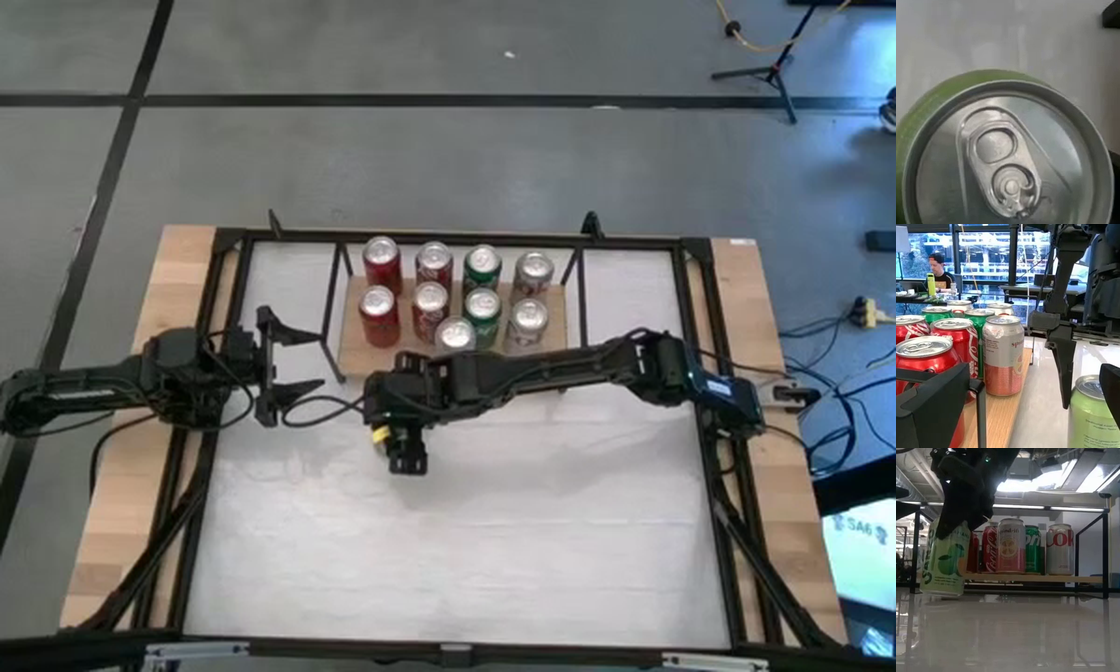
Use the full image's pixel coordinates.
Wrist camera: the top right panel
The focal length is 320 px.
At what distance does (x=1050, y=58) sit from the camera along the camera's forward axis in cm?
22.7

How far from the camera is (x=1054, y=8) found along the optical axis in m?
0.233

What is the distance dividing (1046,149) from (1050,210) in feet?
0.055

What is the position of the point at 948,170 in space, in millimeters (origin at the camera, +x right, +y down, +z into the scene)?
(-16, 16, 83)

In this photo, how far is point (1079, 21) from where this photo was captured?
0.772 feet

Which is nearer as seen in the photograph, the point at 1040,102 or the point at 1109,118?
the point at 1040,102

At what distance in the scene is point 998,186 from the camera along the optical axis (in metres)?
0.085

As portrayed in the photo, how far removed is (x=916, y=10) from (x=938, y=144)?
15.7 cm

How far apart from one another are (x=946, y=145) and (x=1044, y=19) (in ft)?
0.557

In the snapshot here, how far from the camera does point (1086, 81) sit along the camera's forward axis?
0.754 feet

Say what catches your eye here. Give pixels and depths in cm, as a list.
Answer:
- pale green can (997, 181): 8.5 cm

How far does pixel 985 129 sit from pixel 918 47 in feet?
0.466

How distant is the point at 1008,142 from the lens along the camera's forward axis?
87 millimetres

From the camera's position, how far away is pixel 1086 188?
92 mm

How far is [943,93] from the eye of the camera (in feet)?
0.281

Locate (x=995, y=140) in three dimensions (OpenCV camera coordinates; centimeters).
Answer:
(-0.4, 0.8, 8.6)

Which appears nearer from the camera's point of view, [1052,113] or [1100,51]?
[1052,113]
